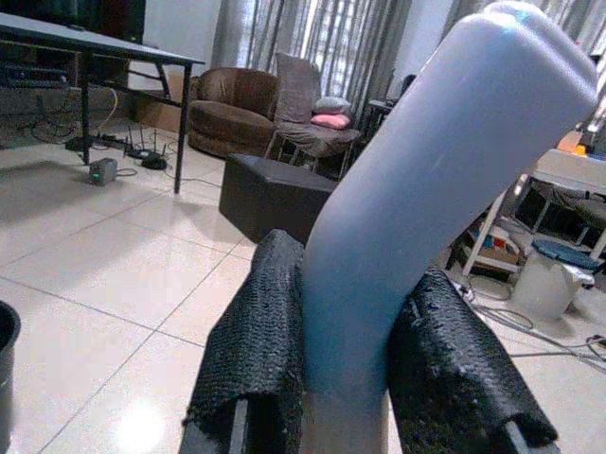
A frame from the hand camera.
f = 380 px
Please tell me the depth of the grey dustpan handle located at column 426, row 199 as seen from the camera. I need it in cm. 6.2 centimetres.
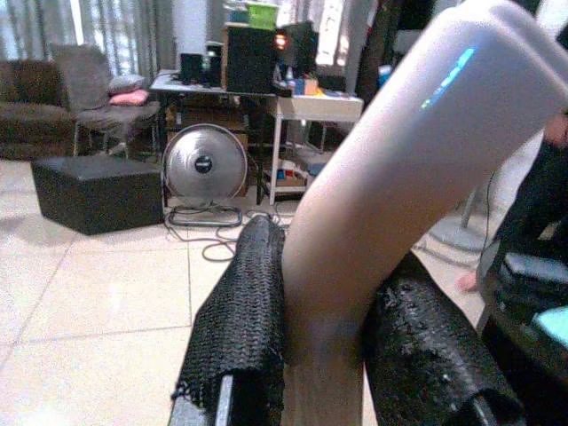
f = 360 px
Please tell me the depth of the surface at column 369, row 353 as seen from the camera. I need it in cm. 6.6 centimetres.
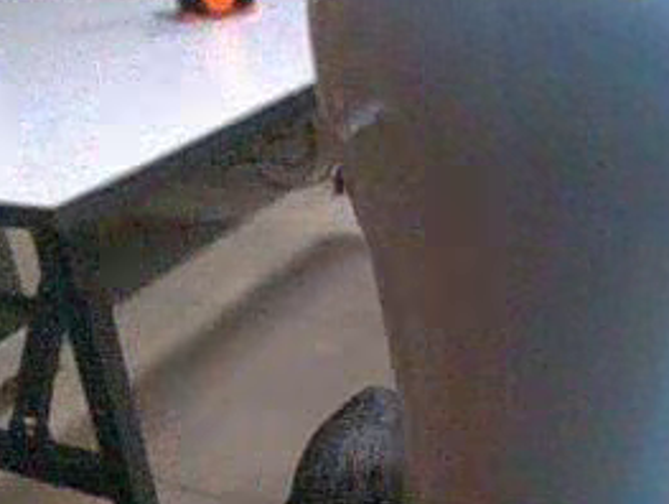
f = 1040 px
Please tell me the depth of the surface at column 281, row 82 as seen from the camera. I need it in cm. 74.9 centimetres.
